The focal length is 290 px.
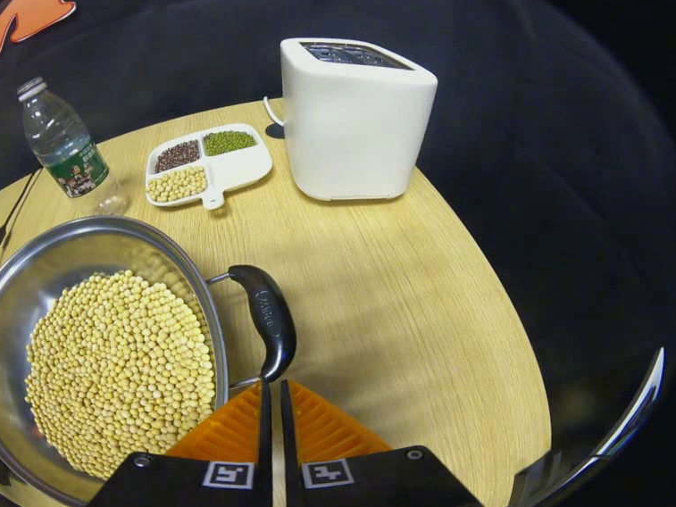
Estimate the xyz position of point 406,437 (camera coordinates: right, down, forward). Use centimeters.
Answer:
(5.3, 12.5, 14.8)

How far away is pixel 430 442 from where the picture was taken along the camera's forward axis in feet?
0.479

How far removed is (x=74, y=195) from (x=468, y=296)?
1.223ft

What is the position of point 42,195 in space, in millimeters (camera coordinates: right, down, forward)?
(-429, -122, 267)

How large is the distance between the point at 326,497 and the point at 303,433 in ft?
0.141

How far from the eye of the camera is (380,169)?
24.3 centimetres

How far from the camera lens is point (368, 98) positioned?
0.187 m

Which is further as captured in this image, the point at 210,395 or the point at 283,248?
the point at 283,248

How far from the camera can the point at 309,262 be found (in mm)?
220

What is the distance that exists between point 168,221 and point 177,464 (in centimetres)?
24.5

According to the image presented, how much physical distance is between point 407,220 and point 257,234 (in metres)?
0.132

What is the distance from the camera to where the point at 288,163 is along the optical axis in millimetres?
298

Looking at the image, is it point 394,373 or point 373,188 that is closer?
point 394,373

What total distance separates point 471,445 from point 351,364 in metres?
0.116

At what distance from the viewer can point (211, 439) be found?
7.6 centimetres

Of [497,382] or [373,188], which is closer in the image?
[497,382]

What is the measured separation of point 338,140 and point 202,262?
0.153 metres

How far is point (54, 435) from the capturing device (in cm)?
9.7

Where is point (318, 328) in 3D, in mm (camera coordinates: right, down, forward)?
(-12, 56, 189)

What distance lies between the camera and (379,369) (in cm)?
17.6

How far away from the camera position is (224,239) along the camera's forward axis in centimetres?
22.8
